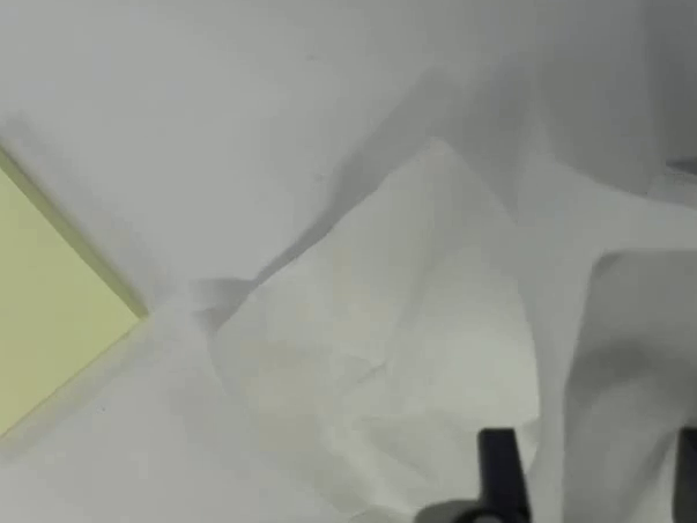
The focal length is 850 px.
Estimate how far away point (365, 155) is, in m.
0.290
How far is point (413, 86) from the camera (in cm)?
28.3
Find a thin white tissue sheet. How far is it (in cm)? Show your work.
Pixel: (375, 354)
Edges: (287, 463), (509, 277)
Span in pixels = √((509 - 287)² + (463 - 277)²) = 290 px
Physical span ≈ 10.8 cm
Depth = focal length × physical span / span in pixels = 850 × 10.8 / 290 = 31.7 cm
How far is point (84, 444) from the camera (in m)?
0.321
